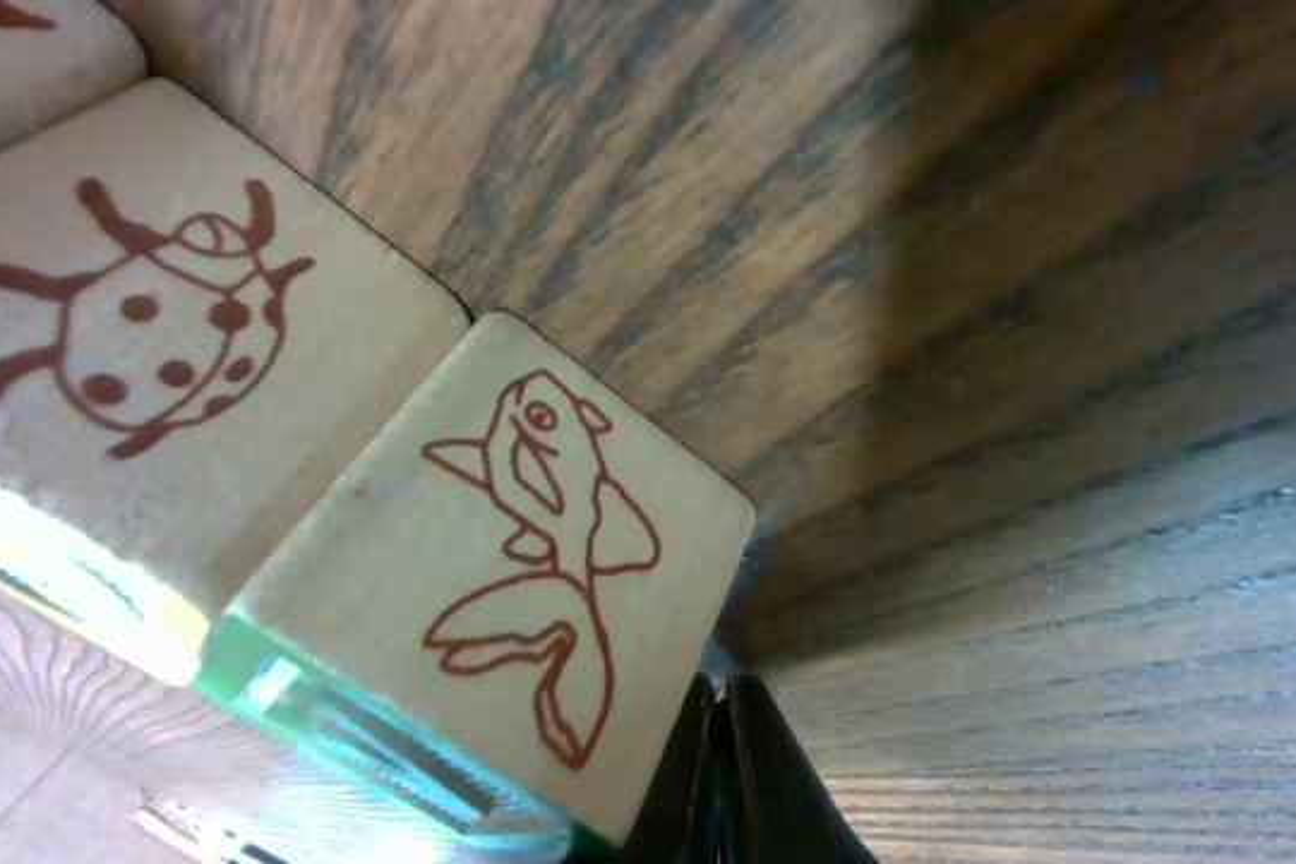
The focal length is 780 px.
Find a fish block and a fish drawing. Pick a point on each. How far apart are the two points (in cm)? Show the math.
Fish block: at (483, 598), depth: about 5.5 cm
Fish drawing: at (524, 620), depth: about 5.6 cm
Offset across the image: about 0.3 cm
Depth offset = 5.6 - 5.5 = 0.1 cm
Total distance = sqrt(offset across the image^2 + depth offset^2) = sqrt(0.3^2 + 0.1^2) = 0.3 cm
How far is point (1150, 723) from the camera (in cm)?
7.0
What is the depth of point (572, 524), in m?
0.060
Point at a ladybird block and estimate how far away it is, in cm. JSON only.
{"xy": [200, 334], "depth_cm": 5.4}
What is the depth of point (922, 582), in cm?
6.8
